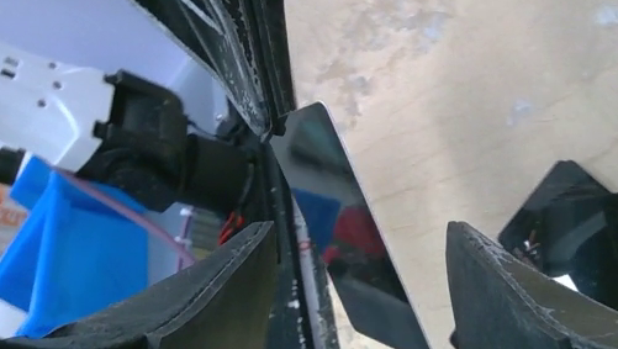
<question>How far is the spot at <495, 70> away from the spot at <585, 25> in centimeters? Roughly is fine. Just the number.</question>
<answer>6</answer>
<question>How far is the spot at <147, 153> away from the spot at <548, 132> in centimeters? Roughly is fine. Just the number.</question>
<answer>28</answer>
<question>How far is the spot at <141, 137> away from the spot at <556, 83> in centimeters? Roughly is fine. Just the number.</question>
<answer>29</answer>
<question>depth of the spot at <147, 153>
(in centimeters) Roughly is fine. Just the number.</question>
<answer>41</answer>
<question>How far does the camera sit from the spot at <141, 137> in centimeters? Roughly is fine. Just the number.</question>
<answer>41</answer>
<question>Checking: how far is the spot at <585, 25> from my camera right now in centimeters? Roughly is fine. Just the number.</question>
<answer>28</answer>
